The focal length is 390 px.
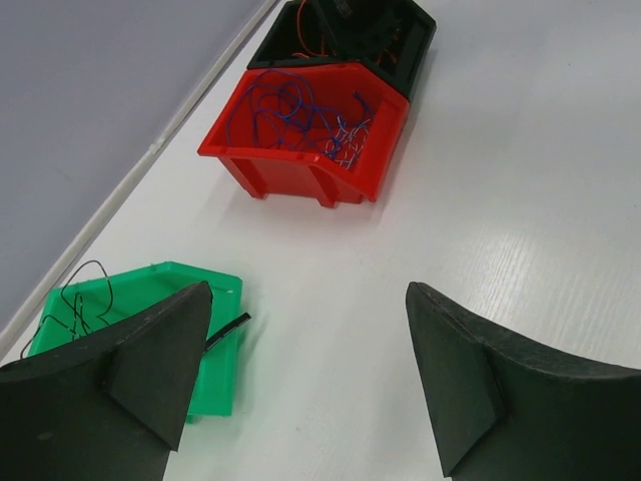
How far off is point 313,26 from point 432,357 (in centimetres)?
47.9

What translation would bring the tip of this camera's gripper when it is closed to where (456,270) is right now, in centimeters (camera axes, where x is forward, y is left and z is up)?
(17.5, -11.6, -0.4)

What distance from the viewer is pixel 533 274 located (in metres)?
0.301

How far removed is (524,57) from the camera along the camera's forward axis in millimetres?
409

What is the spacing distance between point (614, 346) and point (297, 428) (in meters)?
0.234

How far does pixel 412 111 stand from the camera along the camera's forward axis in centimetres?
42.7

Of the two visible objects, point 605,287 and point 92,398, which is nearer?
point 92,398

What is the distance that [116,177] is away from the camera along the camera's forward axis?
1.842 ft

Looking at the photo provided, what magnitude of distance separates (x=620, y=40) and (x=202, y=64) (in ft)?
1.787

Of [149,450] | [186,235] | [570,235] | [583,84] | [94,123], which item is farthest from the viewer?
[94,123]

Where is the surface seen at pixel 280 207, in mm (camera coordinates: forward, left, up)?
(426, 46, 41)

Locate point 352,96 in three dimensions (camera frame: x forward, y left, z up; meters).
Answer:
(0.409, -0.030, 0.156)

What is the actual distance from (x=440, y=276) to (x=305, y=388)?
0.145 m

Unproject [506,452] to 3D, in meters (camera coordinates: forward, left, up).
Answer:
(0.071, -0.034, -0.038)

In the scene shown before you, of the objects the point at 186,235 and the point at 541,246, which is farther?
the point at 186,235

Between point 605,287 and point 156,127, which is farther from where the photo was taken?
point 156,127

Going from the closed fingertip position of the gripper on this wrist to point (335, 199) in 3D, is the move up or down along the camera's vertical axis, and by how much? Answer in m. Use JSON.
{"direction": "up", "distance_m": 0.063}

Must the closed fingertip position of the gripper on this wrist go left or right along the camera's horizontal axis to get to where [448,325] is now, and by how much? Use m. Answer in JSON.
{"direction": "right", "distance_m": 0.038}

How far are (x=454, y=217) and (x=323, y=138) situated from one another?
183mm

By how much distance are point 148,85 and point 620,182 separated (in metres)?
0.577

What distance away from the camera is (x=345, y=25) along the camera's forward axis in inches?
14.90

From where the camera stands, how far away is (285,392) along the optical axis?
1.068 ft

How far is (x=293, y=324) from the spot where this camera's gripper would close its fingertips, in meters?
0.212

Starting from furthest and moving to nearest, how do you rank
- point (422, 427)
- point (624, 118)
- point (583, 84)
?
point (583, 84) > point (624, 118) > point (422, 427)

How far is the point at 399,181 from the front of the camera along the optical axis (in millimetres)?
389

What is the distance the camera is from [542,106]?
0.372 m

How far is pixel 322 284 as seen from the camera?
363mm
